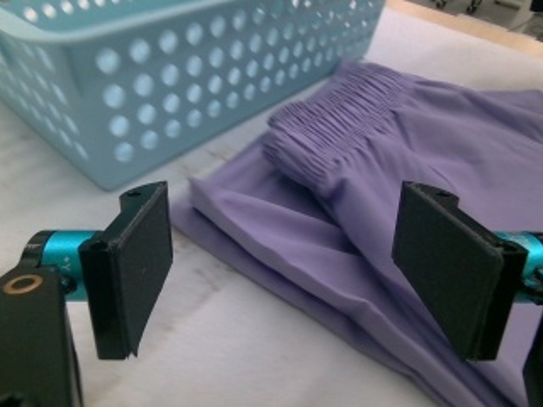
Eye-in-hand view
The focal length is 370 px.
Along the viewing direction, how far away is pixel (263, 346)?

13.8 cm

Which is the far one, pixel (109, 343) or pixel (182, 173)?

Pixel (182, 173)

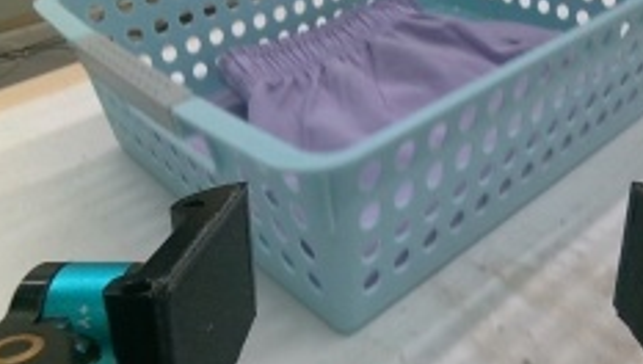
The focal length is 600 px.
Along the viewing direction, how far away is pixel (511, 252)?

24.4 cm

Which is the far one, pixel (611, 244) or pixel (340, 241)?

Pixel (611, 244)

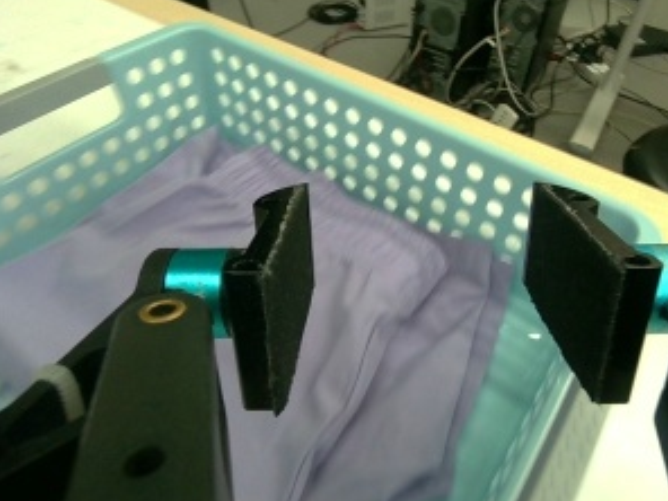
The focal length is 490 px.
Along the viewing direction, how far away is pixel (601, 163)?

130.3 cm

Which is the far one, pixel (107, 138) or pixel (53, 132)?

Pixel (53, 132)

